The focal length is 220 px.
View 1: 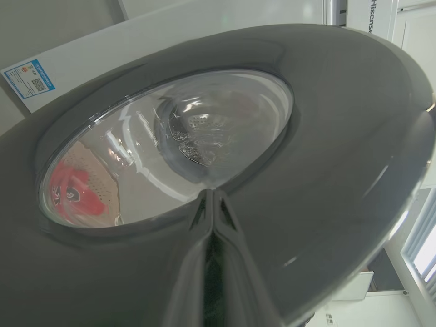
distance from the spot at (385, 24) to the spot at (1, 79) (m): 0.697
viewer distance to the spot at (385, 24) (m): 0.318
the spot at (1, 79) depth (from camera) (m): 0.436
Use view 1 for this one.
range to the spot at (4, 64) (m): 0.424
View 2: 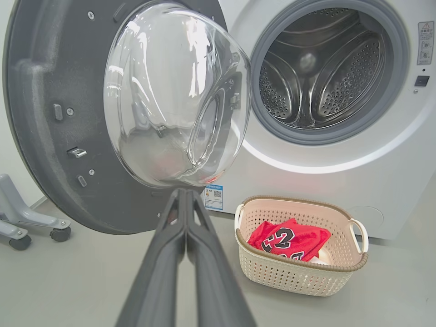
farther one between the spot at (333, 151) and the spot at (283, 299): spot at (333, 151)
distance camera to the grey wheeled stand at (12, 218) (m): 0.587
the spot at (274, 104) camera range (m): 0.613
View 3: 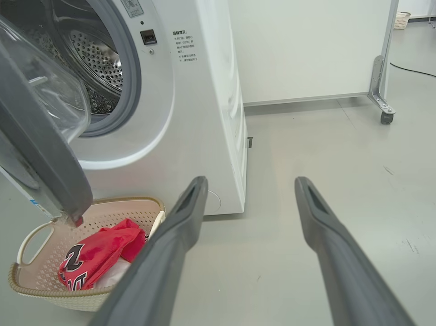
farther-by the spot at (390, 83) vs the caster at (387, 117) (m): 0.304
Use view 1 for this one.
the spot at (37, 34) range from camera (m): 0.406
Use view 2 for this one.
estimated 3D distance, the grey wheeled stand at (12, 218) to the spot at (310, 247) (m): 0.847
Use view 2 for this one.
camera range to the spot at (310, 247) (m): 0.534
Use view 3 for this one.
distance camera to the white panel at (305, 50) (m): 0.890
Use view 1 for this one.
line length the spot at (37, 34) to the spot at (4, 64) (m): 0.097
